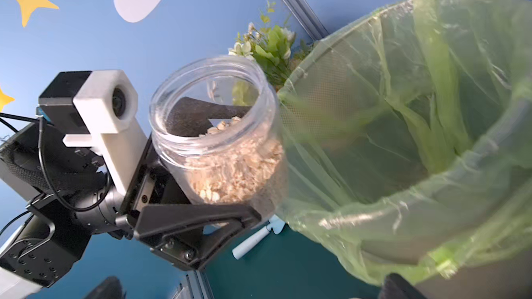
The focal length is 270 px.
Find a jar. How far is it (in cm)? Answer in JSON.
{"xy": [214, 113], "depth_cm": 19.1}
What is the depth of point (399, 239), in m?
0.194
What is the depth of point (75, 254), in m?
0.247
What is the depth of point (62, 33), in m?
0.574
